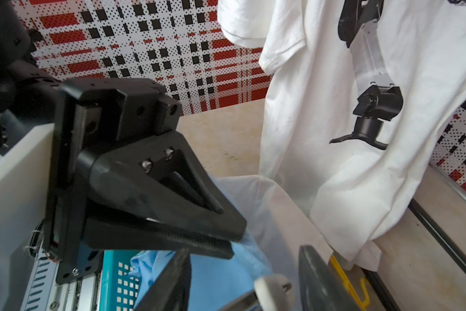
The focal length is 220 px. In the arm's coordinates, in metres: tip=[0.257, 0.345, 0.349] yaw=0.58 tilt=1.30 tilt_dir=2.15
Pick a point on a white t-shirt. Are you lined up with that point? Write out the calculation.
White t-shirt: pixel (349, 182)
Where the gripper would land if it went straight down: below the picture
Gap right in the picture ~ 0.193 m
Gap up in the picture ~ 0.218 m
Picture right, in the arm's axes = (cos(yaw), sin(yaw)) = (cos(0.58), sin(0.58)) = (0.836, 0.548)
Picture up, in the arm's axes = (-sin(yaw), cos(yaw)) = (-0.548, 0.836)
Move = gap right * picture right + gap up * picture up = 0.193 * (0.836, 0.548) + 0.218 * (-0.548, 0.836) = (0.042, 0.288) m
Goal = tip + move = (0.257, 0.345) + (0.042, 0.288) = (0.299, 0.633) m
Distance to move = sqrt(0.042**2 + 0.288**2) = 0.291 m
Lined up (within 0.02 m)? 0.291 >= 0.02, so no
